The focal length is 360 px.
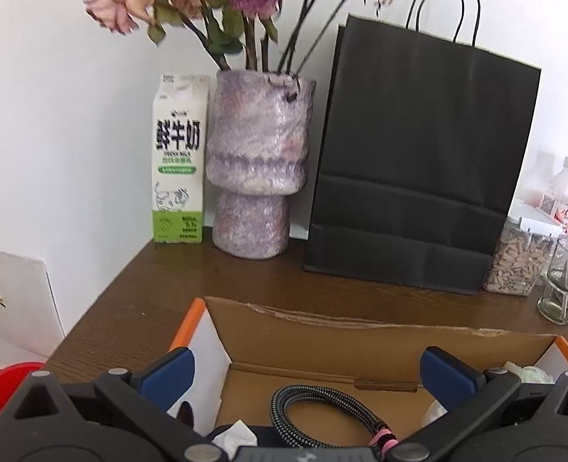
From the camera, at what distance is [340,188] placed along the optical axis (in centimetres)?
43.1

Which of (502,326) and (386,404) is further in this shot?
(502,326)

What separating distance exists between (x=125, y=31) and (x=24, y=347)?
968 mm

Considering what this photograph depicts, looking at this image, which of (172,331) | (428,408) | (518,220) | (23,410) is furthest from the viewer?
(518,220)

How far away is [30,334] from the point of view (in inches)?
30.78

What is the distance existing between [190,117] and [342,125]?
0.194 metres

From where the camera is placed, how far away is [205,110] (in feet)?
1.435

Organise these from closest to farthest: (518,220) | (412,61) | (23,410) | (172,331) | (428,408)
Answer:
(23,410) < (428,408) < (172,331) < (412,61) < (518,220)

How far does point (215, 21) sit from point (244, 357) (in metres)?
0.366

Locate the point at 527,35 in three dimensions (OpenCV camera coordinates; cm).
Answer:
(37.4, -32.3, 40.0)

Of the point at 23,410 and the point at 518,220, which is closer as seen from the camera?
the point at 23,410

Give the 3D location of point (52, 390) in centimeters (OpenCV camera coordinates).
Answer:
(-6.2, 4.0, 7.2)

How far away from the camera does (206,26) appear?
0.364 m

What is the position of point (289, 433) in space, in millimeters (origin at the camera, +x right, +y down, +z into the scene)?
(2, 129, 202)

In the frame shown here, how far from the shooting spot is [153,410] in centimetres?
7.2

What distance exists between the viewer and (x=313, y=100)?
0.467 meters

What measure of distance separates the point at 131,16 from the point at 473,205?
1.503ft

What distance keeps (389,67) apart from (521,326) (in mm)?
376

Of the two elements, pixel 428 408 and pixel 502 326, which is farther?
pixel 502 326

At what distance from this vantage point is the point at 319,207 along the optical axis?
441 mm

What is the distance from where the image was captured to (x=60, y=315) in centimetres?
74.0

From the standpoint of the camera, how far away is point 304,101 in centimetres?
41.0

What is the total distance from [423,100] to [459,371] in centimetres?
36.8
